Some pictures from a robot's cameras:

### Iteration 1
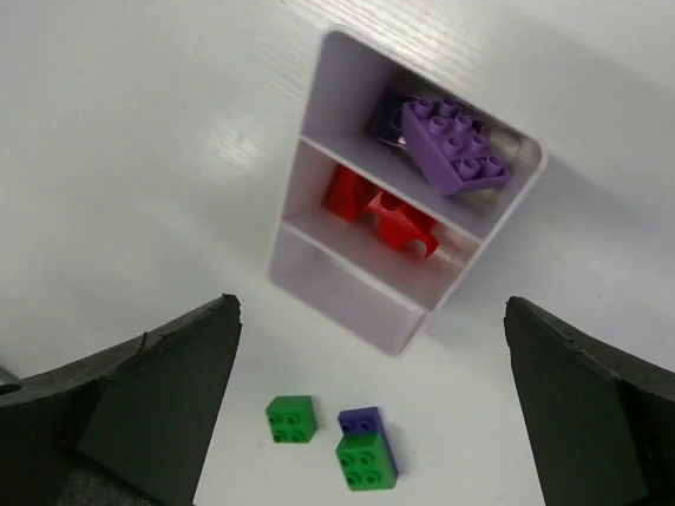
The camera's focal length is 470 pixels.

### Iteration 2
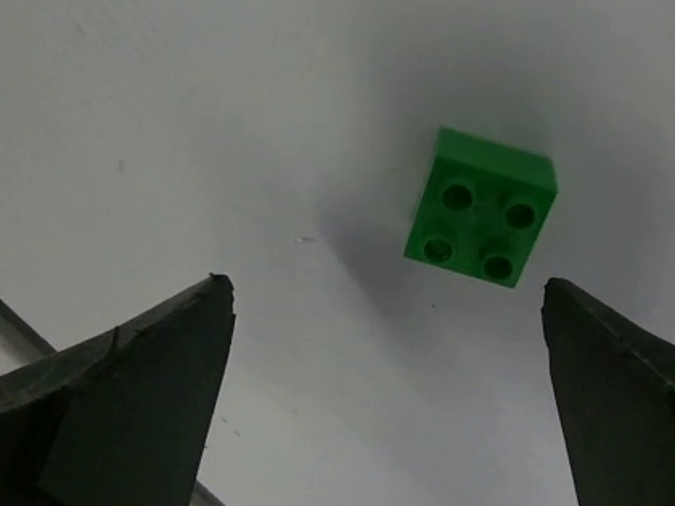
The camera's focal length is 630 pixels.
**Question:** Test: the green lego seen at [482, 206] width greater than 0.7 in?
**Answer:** yes

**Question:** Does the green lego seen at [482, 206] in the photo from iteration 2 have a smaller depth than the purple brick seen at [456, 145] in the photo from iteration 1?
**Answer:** yes

